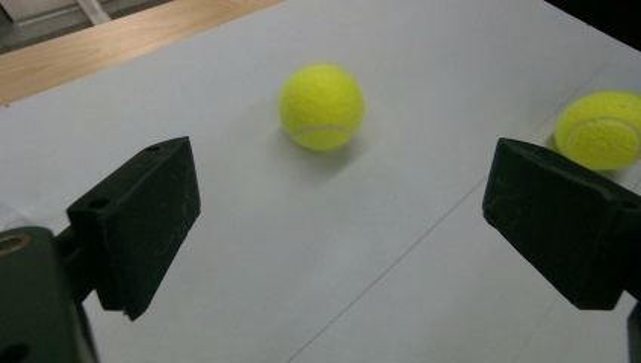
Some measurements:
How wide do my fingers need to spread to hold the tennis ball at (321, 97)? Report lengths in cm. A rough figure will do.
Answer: It measures about 6 centimeters.
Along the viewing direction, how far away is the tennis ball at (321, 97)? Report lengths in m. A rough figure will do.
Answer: Roughly 0.23 meters from the viewpoint.
